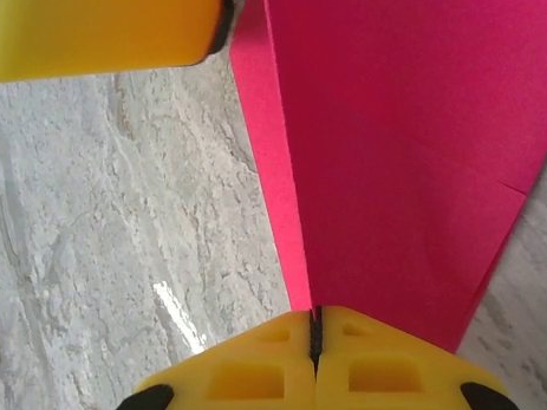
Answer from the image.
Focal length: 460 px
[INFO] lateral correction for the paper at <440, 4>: right
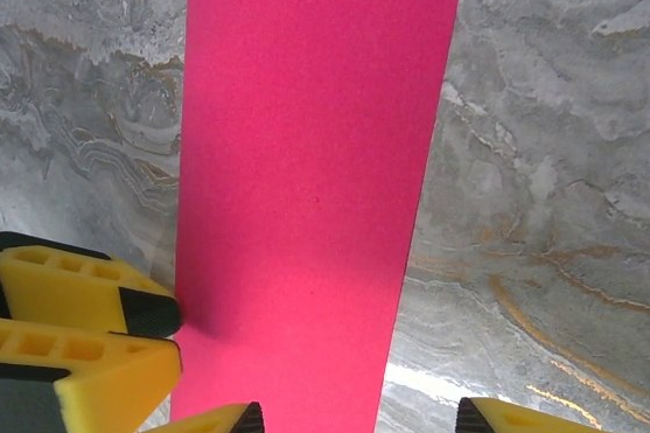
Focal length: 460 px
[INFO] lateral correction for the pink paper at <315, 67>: left
